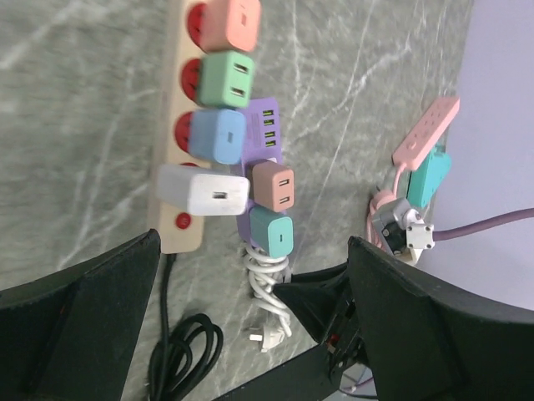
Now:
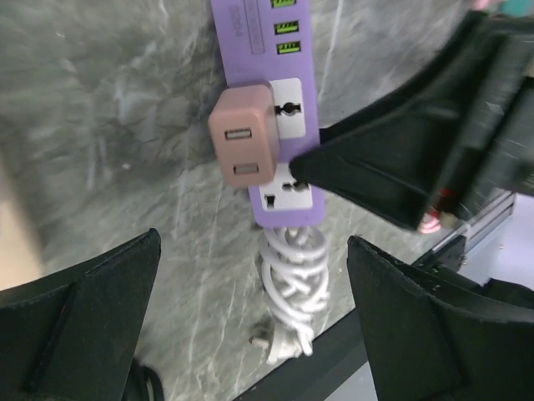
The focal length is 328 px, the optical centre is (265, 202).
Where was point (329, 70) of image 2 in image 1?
[326, 184]
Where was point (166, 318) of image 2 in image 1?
[218, 303]
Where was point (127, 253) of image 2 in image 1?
on the gripper
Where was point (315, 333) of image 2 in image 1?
[287, 357]
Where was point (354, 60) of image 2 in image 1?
[337, 182]
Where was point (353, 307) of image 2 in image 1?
[312, 345]
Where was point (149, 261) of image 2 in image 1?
on the gripper
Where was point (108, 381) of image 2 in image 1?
on the gripper
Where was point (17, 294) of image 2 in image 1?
on the gripper
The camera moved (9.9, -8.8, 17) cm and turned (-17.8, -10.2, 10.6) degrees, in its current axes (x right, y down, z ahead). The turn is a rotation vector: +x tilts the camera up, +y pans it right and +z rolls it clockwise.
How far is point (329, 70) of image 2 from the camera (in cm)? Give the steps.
In image 1: (326, 184)
Lens distortion: small
Corrected for the turn = (326, 184) rotated by (17.8, 10.2, -10.6) degrees = (381, 54)
Shift in x = 381 − 329 = 52 px
Pixels from centre = 381 − 265 = 116 px
Depth = (focal length × move right − pixels from centre × move ahead) / shift = (328 × 9.9 − 116 × 17) / 52 = (3247.2 − 1972) / 52 = 1275.2 / 52 = 24.5 cm
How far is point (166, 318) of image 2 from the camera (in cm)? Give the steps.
In image 1: (218, 303)
Lens distortion: small
Corrected for the turn = (218, 303) rotated by (17.8, 10.2, -10.6) degrees = (287, 199)
Shift in x = 287 − 166 = 121 px
Pixels from centre = 287 − 265 = 22 px
Depth = (focal length × move right − pixels from centre × move ahead) / shift = (328 × 9.9 − 22 × 17) / 121 = (3247.2 − 374) / 121 = 2873.2 / 121 = 23.7 cm
